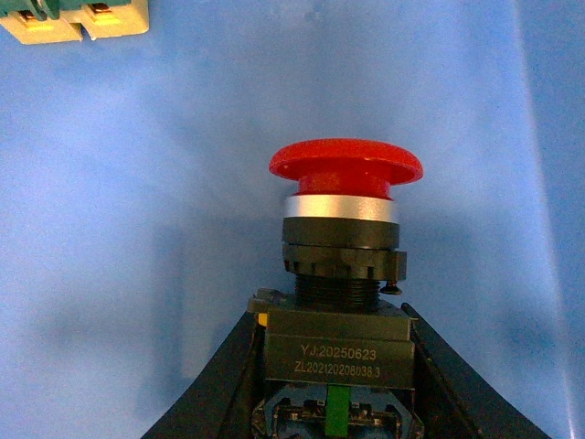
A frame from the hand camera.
The green-topped cream block at [74, 18] and the button at [346, 175] are 0.104 metres apart.
The estimated distance from the surface at [149, 86] to the blue tray at [138, 230] is 0.052 metres.
From the look of it, the green-topped cream block at [74, 18] is 0.116 metres from the camera.
When the blue tray at [138, 230] and the button at [346, 175] are compared by distance to the camera, the closer is the button.
The direct distance between the surface at [534, 287] and the surface at [270, 403] works out to 0.093 metres.
In camera coordinates, the surface at [561, 203] has a depth of 0.114 metres.
The range from the camera to the surface at [270, 403] is 0.080 metres.
distance from the surface at [556, 199] to the surface at [531, 119] is roughly 0.030 metres
